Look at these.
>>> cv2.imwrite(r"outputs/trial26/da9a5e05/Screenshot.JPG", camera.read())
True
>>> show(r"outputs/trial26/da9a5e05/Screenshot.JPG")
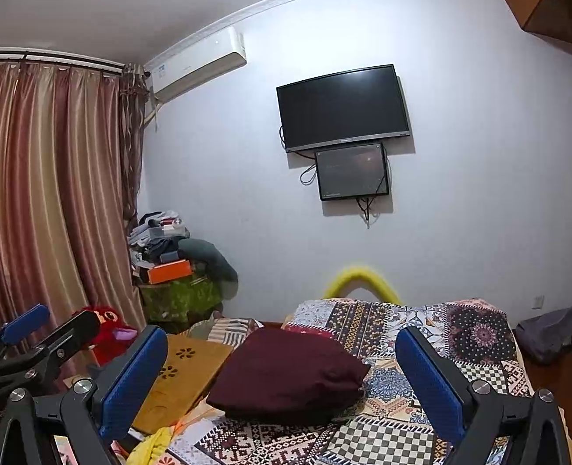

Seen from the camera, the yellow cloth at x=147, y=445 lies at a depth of 0.38 m.
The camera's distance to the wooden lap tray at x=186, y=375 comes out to 0.77 m.
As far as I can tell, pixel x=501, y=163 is 1.14 m from the camera.
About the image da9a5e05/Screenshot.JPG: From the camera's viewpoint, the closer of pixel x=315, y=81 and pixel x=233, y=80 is pixel x=315, y=81.
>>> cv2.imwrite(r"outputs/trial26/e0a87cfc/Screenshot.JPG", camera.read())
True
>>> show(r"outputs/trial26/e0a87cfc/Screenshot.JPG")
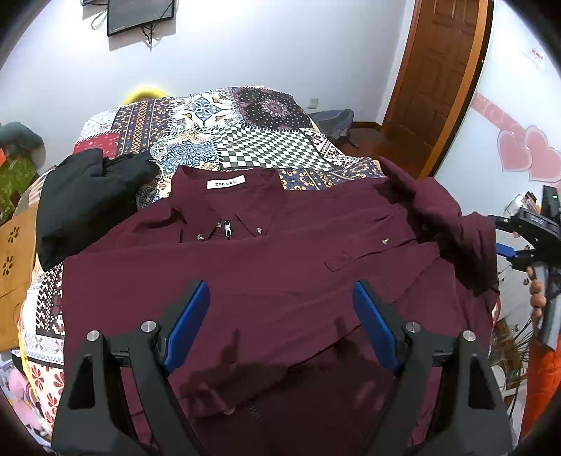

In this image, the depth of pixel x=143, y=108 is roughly 0.49 m.
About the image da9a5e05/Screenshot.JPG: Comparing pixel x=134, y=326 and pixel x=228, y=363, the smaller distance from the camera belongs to pixel x=228, y=363.
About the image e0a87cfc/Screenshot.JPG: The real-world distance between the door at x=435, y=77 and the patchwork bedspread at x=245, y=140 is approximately 1.84 m.
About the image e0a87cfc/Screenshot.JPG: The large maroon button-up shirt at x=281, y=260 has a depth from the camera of 0.27 m.
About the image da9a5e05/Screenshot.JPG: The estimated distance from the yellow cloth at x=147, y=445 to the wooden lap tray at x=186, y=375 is 0.39 m.
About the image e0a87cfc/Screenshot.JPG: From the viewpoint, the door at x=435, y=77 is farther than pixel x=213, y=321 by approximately 0.90 m.
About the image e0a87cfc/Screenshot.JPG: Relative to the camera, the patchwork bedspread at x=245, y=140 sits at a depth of 0.47 m.
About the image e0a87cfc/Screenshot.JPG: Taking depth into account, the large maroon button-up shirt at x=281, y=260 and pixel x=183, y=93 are 1.35 m apart.
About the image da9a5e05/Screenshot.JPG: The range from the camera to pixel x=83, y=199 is 1.41 m.
